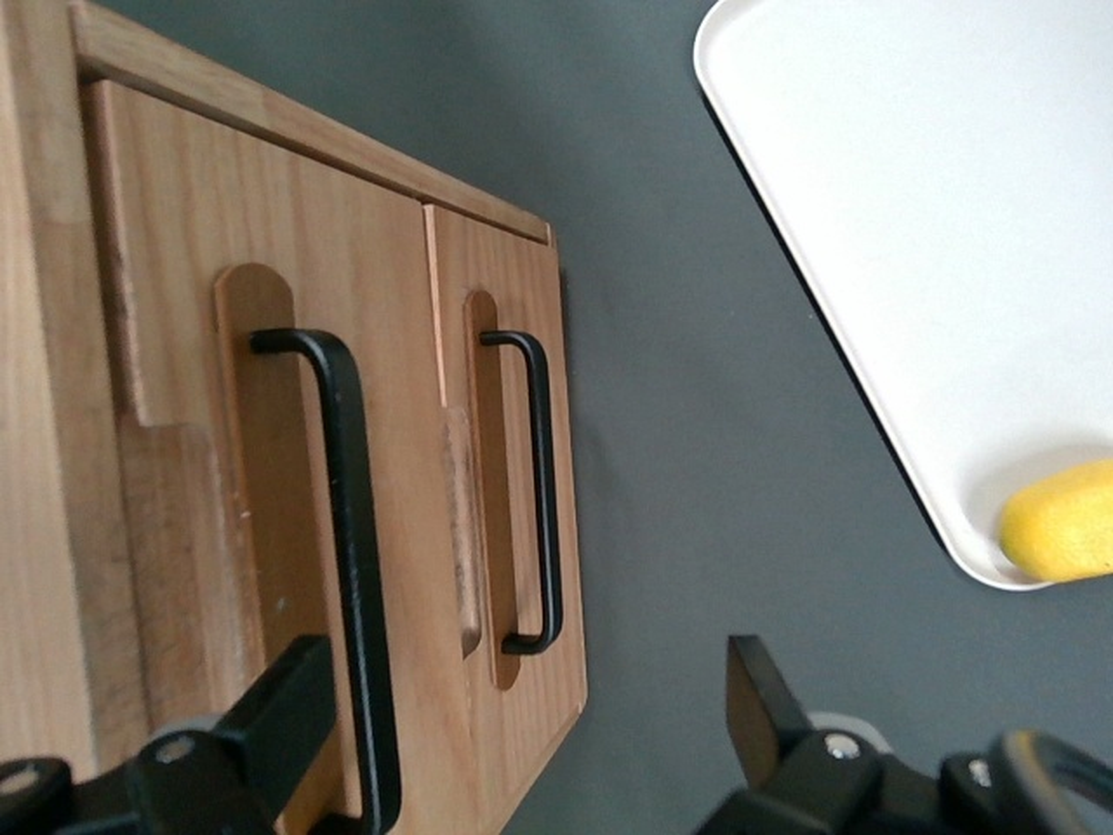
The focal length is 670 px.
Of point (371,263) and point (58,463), point (371,263) is lower.
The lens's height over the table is 437 mm.
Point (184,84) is 291 mm above the table.
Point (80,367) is 330 mm above the table.
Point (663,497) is 0 mm above the table.
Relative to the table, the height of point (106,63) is 314 mm.
